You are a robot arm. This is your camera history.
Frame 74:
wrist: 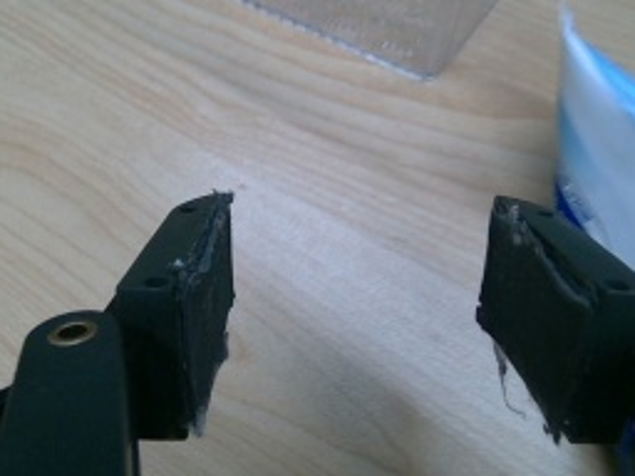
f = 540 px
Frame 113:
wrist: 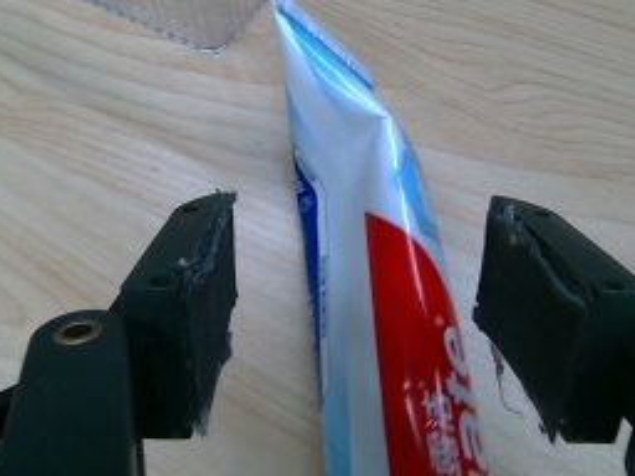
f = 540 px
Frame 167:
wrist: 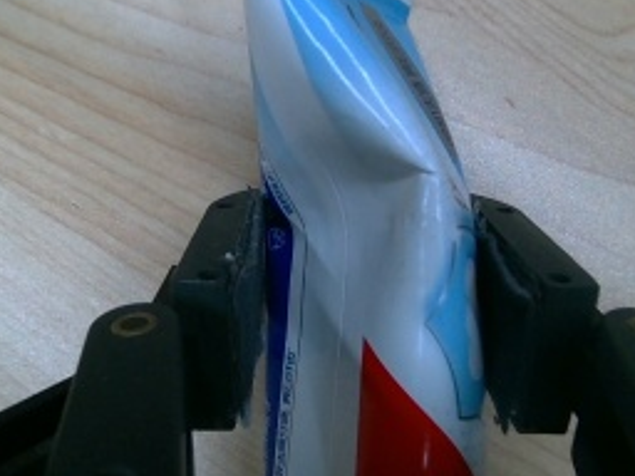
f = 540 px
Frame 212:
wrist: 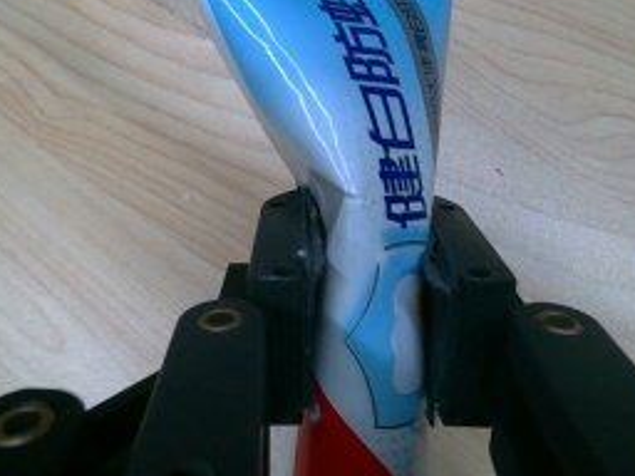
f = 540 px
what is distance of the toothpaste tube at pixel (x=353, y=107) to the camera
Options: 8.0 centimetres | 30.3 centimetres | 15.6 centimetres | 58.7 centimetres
8.0 centimetres

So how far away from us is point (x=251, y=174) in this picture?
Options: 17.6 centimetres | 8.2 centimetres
17.6 centimetres

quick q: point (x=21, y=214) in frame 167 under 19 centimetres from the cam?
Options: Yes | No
Yes

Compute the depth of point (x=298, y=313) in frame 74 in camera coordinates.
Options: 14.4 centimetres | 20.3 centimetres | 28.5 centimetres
14.4 centimetres

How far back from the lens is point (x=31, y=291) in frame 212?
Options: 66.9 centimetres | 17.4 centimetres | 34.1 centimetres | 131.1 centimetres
17.4 centimetres

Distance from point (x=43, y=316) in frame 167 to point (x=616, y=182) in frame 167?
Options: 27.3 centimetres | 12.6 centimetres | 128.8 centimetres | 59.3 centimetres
12.6 centimetres

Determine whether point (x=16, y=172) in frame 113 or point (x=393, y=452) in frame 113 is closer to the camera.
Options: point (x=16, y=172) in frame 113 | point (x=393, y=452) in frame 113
point (x=393, y=452) in frame 113

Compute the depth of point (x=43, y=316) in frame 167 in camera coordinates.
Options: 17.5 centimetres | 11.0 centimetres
11.0 centimetres

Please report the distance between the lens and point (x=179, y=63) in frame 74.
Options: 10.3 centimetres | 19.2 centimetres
19.2 centimetres

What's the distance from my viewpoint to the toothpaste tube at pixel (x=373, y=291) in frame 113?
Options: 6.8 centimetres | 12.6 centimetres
12.6 centimetres

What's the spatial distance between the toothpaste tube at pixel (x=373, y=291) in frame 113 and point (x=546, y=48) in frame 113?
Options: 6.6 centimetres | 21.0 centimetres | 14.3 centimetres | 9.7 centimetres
14.3 centimetres

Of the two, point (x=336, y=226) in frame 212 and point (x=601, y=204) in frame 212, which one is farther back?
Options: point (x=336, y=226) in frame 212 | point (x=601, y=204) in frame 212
point (x=601, y=204) in frame 212

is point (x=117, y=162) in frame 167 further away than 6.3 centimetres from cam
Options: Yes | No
Yes

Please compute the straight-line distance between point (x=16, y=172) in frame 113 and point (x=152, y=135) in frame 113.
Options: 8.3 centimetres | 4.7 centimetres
4.7 centimetres

